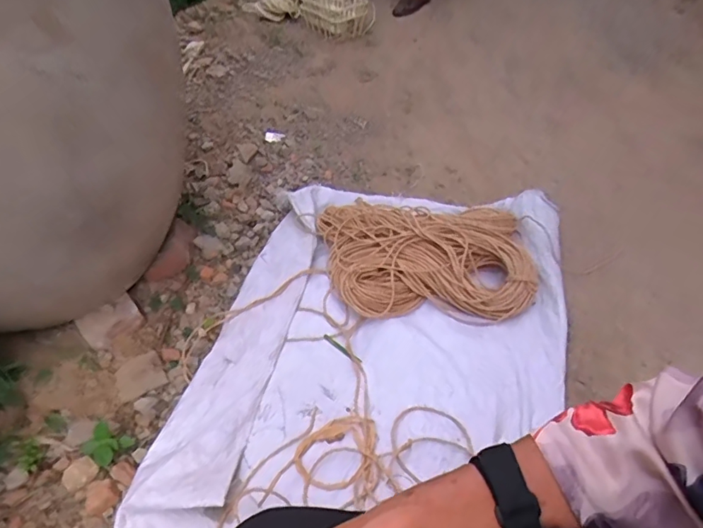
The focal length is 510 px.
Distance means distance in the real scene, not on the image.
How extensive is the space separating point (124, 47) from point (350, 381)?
28.54 inches

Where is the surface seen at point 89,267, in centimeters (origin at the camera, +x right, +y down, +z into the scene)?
(-53.8, 0.8, 104.2)

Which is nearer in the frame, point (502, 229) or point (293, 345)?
point (293, 345)

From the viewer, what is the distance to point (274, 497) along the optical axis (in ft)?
2.770

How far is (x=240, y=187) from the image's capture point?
1.490 m

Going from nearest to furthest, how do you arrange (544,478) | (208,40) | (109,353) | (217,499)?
1. (544,478)
2. (217,499)
3. (109,353)
4. (208,40)

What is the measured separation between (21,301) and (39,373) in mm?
172

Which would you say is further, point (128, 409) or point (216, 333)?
point (216, 333)

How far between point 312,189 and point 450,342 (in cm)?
59.4

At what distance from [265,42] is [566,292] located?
5.946ft

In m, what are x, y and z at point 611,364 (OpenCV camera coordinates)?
(0.523, 0.201, 1.021)

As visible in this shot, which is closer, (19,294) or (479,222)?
(19,294)

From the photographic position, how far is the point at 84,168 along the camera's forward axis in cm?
83.9

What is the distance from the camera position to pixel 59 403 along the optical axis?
1041 millimetres

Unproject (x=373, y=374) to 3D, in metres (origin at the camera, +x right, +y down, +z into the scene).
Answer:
(0.045, 0.229, 1.051)

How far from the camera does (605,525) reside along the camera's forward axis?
324 mm

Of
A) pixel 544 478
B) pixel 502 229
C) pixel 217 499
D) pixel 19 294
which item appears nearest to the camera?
pixel 544 478

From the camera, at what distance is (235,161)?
61.85 inches

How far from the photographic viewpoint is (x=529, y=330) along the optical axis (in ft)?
3.529

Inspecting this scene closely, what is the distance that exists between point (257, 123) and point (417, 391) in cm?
115.3

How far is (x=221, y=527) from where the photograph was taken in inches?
32.62

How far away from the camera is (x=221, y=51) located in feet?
7.327

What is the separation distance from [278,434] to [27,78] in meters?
0.701
